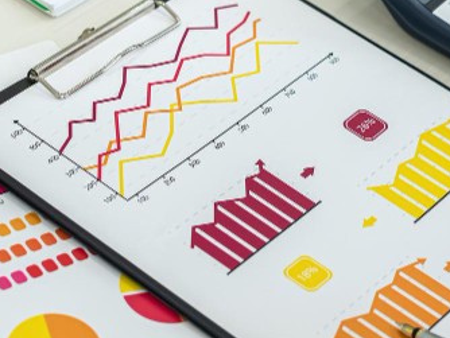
* **viewer distance to the clipboard at x=227, y=331 (millimetres):** 708
* **the clipboard at x=227, y=331 to the metal clipboard clip at x=96, y=39 dist (millimetres):** 164
* **lens-to-metal clipboard clip at x=96, y=39 distance (millimetres):** 806
